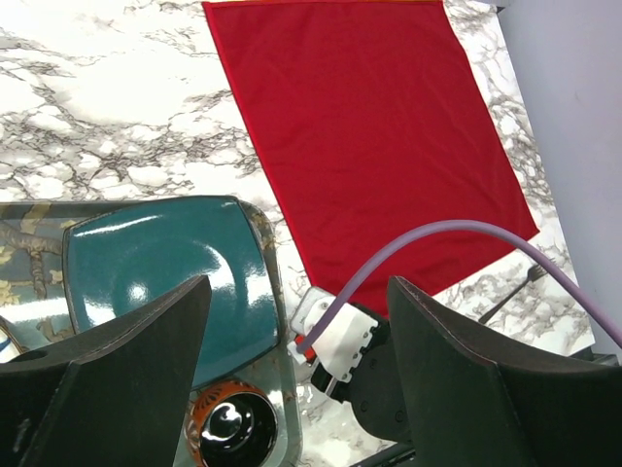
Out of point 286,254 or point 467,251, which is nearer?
point 286,254

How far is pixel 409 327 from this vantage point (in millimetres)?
118

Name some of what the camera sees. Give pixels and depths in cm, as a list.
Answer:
- slim dark fork (513,290): 63.2 cm

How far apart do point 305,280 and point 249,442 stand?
0.185 m

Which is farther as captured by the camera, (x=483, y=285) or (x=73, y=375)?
(x=483, y=285)

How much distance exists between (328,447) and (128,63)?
491mm

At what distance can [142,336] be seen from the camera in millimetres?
92

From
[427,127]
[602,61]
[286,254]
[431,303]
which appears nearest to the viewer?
[431,303]

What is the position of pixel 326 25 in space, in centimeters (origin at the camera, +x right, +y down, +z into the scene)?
(1.9, -31.8, 56.7)

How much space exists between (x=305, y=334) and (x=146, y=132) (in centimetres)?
28.6

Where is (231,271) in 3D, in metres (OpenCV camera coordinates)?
(-0.086, 0.035, 0.401)

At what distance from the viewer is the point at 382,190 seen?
54.9cm

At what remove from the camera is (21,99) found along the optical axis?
37.0cm

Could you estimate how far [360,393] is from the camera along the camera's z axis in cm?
25.0

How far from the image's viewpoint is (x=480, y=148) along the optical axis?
2.201 feet

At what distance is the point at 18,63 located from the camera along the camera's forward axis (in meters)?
0.376

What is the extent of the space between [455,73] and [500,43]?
18.4cm

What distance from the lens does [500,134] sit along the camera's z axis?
0.705 meters
